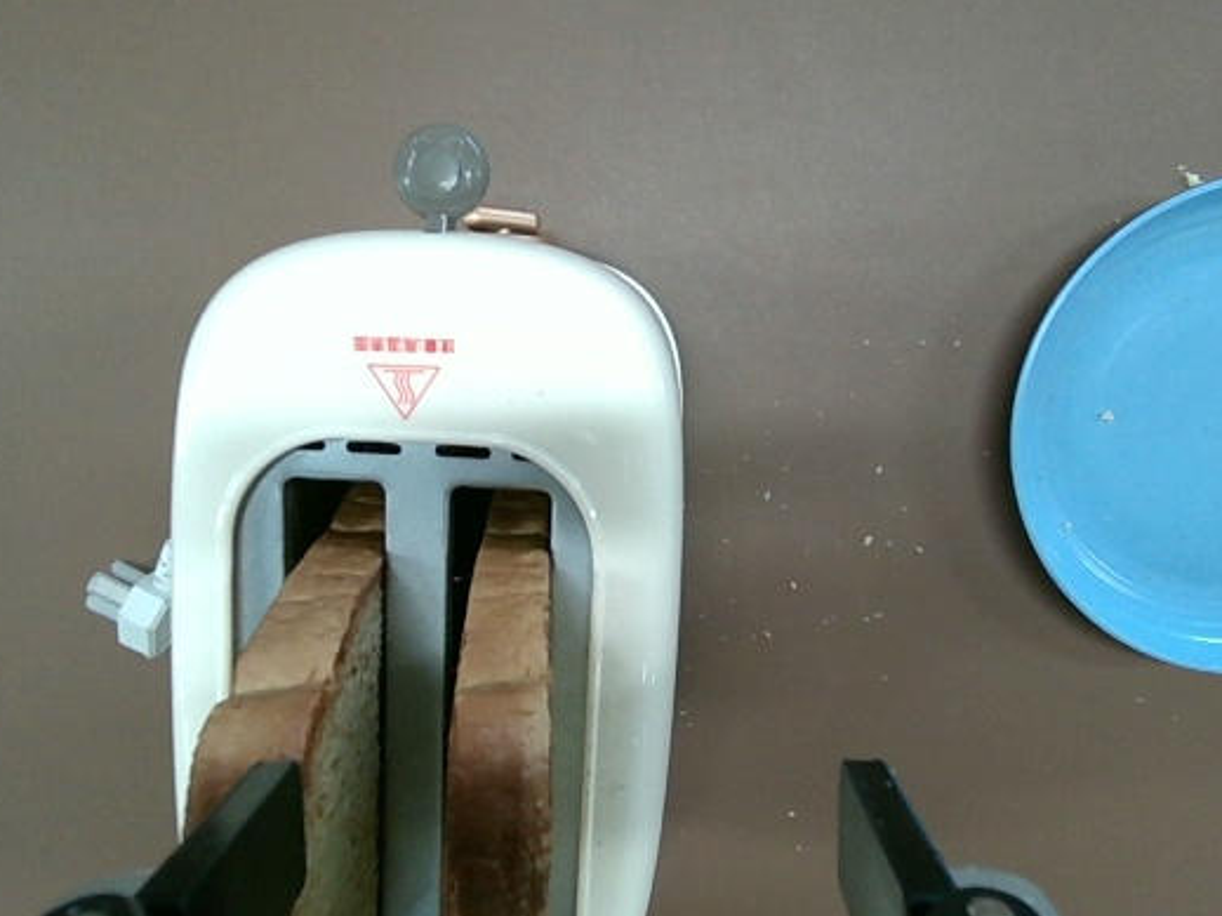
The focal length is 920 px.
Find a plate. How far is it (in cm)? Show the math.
Location: (1197, 408)
Edges: (1193, 189), (1193, 667)
Size in the image = 667 - 189 = 478 px
Actual size ≈ 19.0 cm
Depth = focal length × actual size / size in the image = 920 × 19.0 / 478 = 36.6 cm
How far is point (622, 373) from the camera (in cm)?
22.0
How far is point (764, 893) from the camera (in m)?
0.41
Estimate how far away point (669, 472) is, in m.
0.23
